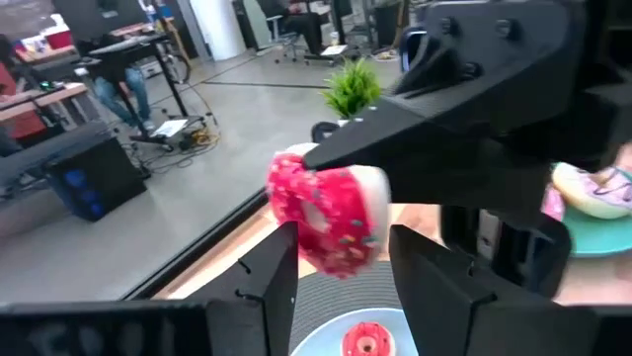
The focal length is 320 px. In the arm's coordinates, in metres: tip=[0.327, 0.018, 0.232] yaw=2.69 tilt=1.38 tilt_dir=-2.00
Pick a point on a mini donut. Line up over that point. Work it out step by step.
Mini donut: at (326, 222)
Spot straight below the gripper: (348, 237)
Error right in the picture ≈ -0.007 m
Error up in the picture ≈ -0.007 m, after correcting for the viewing angle (in raw pixels, the point is above the landing spot)
Picture right, in the arm's axes = (cos(yaw), sin(yaw)) = (cos(2.69), sin(2.69)) = (-0.900, 0.436)
Picture up, in the arm's axes = (-sin(yaw), cos(yaw)) = (-0.436, -0.900)
Move = error right × picture right + error up × picture up = -0.007 × (-0.900, 0.436) + (-0.007) × (-0.436, -0.900) = (0.009, 0.003) m
Goal = tip + move = (0.327, 0.018) + (0.009, 0.003) = (0.336, 0.021) m
Distance to move = √(0.009² + 0.003²) = 0.009 m
Lined up before moving (within 0.02 m)? 0.009 < 0.02, so yes
